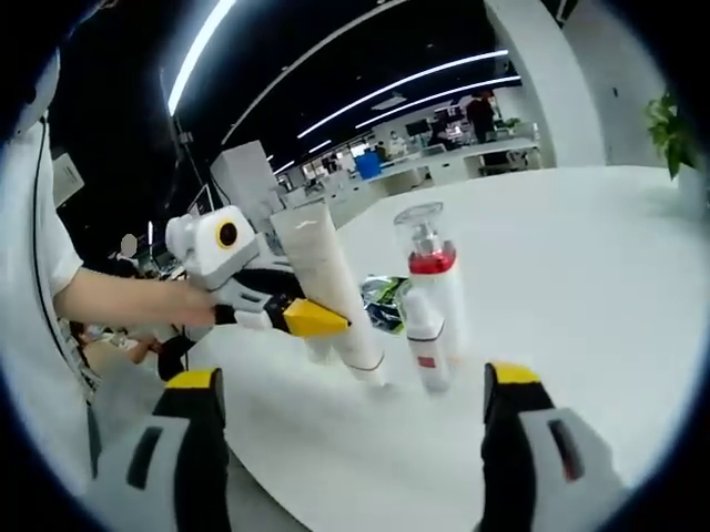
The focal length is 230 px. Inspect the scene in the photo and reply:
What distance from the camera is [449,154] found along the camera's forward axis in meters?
2.336

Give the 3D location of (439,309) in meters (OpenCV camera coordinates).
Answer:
(0.067, 0.035, 0.169)

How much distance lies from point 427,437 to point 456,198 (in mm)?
748

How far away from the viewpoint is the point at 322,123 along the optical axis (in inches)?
188.29

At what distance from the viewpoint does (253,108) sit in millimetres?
3049

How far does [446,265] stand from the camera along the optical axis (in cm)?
17.3

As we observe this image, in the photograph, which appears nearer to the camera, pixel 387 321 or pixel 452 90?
pixel 387 321

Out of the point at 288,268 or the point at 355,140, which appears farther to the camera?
the point at 355,140

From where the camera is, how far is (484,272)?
33.3 cm

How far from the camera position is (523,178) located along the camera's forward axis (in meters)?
0.667

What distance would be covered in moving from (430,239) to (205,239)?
193 mm

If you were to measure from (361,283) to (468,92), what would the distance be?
6.016 m

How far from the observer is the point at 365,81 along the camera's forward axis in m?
3.428

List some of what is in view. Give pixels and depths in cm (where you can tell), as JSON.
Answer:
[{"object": "white table", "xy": [576, 256]}, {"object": "red-collared pump bottle", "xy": [427, 306], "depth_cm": 16.3}, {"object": "green packet", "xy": [384, 300], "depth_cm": 37.9}, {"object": "white tube", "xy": [333, 294], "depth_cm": 16.7}]

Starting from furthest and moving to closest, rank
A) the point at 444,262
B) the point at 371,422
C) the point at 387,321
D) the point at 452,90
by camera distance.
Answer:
the point at 452,90, the point at 387,321, the point at 371,422, the point at 444,262

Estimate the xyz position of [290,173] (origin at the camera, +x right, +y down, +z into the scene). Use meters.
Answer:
(-1.556, -2.277, 5.329)

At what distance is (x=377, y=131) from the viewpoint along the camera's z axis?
16.591 feet

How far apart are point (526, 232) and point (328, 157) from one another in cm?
559.0
